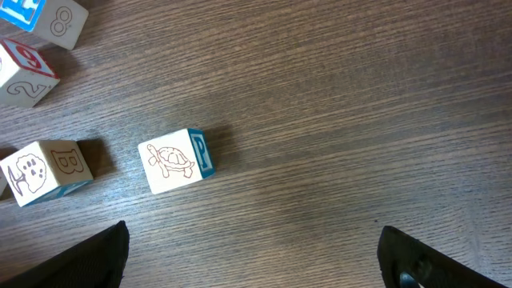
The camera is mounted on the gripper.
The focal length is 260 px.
Someone faces the lens and wants the turtle cube at 174,154. Starting from the cream cube at 29,78, which way should they reach, their right or left?
Answer: Left.
If you scatter-plot the objects' pixel coordinates on matplotlib's default y-up axes without inverting them, which of the turtle cube at 174,154 or the cream cube at 29,78 is plotted lower?
Answer: The cream cube.
If I tell someone standing where the camera is to look left of the turtle cube at 174,154 to find the cream cube at 29,78, is that correct advice?
Answer: Yes.
